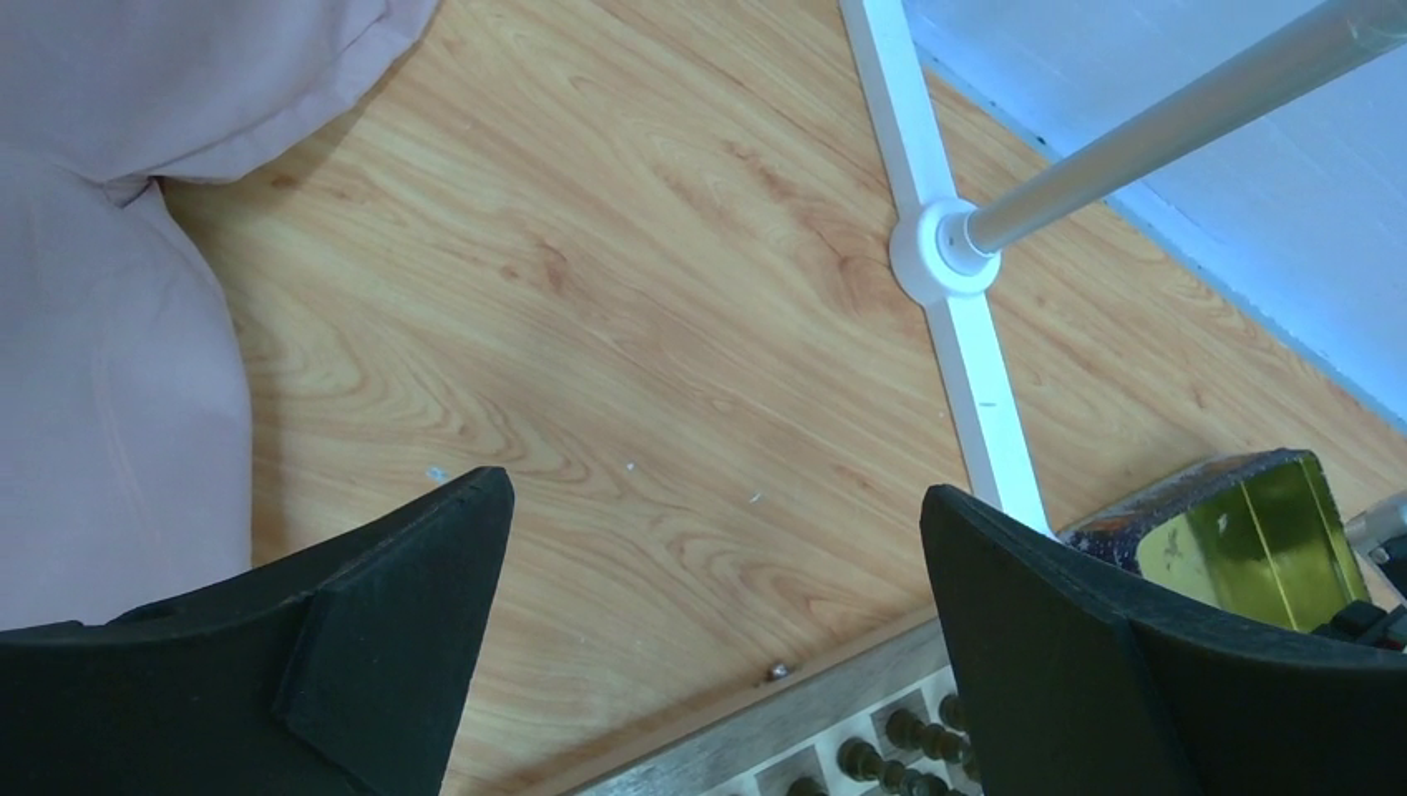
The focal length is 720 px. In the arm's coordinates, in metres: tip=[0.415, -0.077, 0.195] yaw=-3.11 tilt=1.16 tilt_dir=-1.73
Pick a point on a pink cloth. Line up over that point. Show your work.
Pink cloth: pixel (153, 87)
Spot straight below the gripper: (552, 540)
Error right in the image ≈ -0.154 m
Error up in the image ≈ 0.139 m
Image right, in the arm's axes = (cos(yaw), sin(yaw)) = (cos(-3.11), sin(-3.11)) = (-1.000, -0.032)
Image up, in the arm's axes = (-sin(yaw), cos(yaw)) = (0.032, -1.000)
Move = error right × image right + error up × image up = -0.154 × (-1.000, -0.032) + 0.139 × (0.032, -1.000) = (0.158, -0.134) m
Target = tip + move = (0.415, -0.077) + (0.158, -0.134) = (0.573, -0.211) m
Length of the move = √(0.158² + (-0.134)²) = 0.207 m
Already lined up (within 0.02 m)? 0.207 ≥ 0.02, so no
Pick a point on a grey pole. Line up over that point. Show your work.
Grey pole: pixel (1276, 58)
Spot straight below the gripper: (552, 540)
Error right in the image ≈ 0.187 m
Error up in the image ≈ 0.153 m
Image right, in the arm's axes = (cos(yaw), sin(yaw)) = (cos(-3.11), sin(-3.11)) = (-1.000, -0.032)
Image up, in the arm's axes = (-sin(yaw), cos(yaw)) = (0.032, -1.000)
Move = error right × image right + error up × image up = 0.187 × (-1.000, -0.032) + 0.153 × (0.032, -1.000) = (-0.182, -0.159) m
Target = tip + move = (0.415, -0.077) + (-0.182, -0.159) = (0.233, -0.236) m
Length of the move = √((-0.182)² + (-0.159)²) = 0.242 m
Already lined up (within 0.02 m)? 0.242 ≥ 0.02, so no
